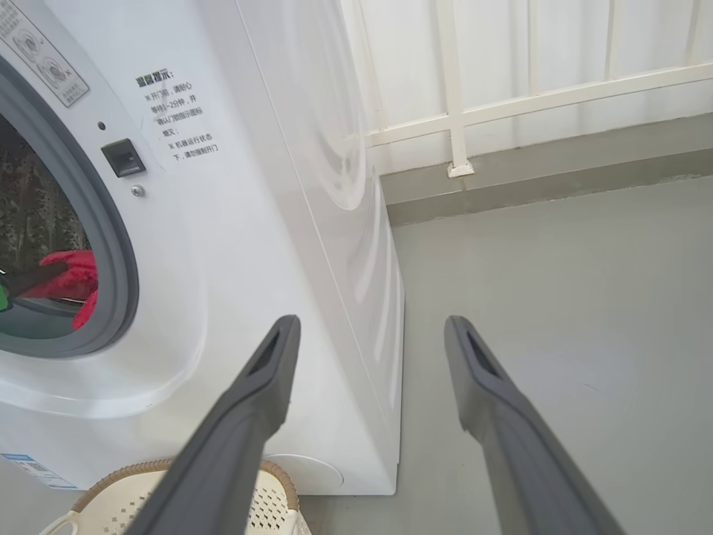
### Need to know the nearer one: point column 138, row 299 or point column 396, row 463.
point column 138, row 299

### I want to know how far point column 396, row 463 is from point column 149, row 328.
342 millimetres

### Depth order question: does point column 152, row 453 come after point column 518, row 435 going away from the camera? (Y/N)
Y

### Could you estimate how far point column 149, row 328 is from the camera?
340 millimetres

